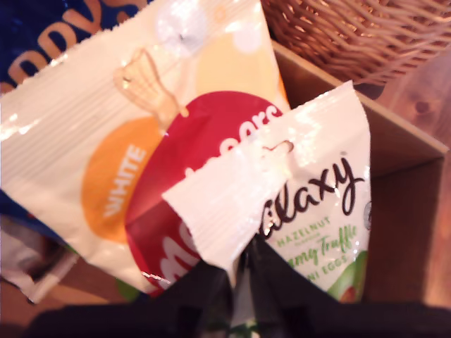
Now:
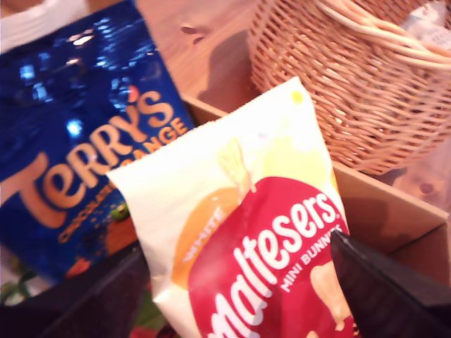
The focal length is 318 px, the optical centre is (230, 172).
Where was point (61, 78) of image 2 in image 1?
out of view
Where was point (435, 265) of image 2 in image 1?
[422, 199]
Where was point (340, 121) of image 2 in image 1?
[354, 27]
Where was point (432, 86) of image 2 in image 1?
out of view
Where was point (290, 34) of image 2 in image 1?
out of view
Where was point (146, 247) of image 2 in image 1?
moved
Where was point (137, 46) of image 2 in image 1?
out of view
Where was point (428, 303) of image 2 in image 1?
on the gripper
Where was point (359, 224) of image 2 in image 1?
hidden
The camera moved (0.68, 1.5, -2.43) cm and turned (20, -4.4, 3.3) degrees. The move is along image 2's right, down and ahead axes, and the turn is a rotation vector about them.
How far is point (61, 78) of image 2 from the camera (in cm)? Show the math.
Match in image 1: out of view, so can't triangulate
Estimated depth ≈ 12.2 cm
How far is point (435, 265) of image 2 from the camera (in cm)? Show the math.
Match in image 1: (422, 199)
Lens distortion: small
With the camera's turn undone = (422, 199) rotated by (-20, 4.4, -3.3) degrees = (483, 310)
Disparity in x = 483 − 435 = 48 px
Pixels from centre = 483 − 230 = 253 px
Depth = (focal length × move right − pixels from centre × move ahead) ÷ disparity = (318 × 0.68 − 253 × (-2.43)) ÷ 48 = (216.24 − (-614.79)) ÷ 48 = 831.03 ÷ 48 = 17.3 cm
